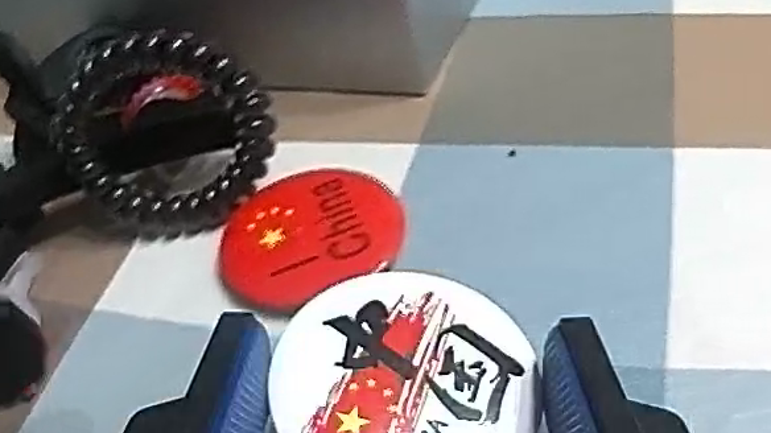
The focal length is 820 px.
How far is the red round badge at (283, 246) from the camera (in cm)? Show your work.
Physical size ≈ 4.2 cm
Endpoints: (221, 275), (393, 195)
Apparent size = √((393 - 221)² + (275 - 195)²) = 190 px
Distance = focal length · physical size / apparent size = 820 · 4.2 / 190 = 18.1 cm
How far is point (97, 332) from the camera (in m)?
0.173
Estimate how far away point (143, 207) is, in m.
0.191
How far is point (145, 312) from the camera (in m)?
0.175
